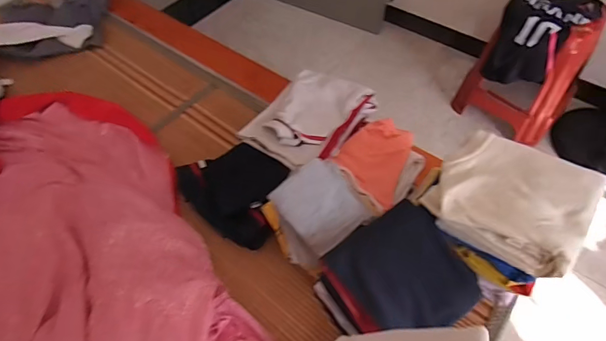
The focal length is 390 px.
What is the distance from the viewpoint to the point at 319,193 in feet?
2.192

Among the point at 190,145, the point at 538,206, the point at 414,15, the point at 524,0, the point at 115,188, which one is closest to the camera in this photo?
the point at 538,206

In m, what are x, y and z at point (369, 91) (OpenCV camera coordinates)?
(0.163, -0.194, 0.957)

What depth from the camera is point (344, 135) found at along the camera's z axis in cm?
94.0

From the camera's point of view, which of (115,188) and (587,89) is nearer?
(115,188)

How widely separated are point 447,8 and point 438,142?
25.87 inches

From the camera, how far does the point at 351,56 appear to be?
193.4cm

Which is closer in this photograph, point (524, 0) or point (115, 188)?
point (115, 188)

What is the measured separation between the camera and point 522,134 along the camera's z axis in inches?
60.54

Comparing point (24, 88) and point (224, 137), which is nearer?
point (224, 137)

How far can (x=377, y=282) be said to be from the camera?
597mm

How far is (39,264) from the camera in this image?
0.747m

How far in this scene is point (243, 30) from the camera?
6.349ft

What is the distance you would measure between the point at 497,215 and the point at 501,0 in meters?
1.416

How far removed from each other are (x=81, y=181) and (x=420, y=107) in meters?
1.382

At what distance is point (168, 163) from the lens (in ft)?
2.989

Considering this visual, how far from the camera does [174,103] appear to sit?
1060 millimetres

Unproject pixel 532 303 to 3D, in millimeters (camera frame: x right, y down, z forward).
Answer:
(704, 408, 1197)

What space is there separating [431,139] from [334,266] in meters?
1.207

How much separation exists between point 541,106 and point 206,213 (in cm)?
130.5

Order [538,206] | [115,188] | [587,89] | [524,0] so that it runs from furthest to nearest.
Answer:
[587,89] → [524,0] → [115,188] → [538,206]

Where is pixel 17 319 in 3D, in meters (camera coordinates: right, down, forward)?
(-0.546, 0.284, 0.747)

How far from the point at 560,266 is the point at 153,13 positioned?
1429mm
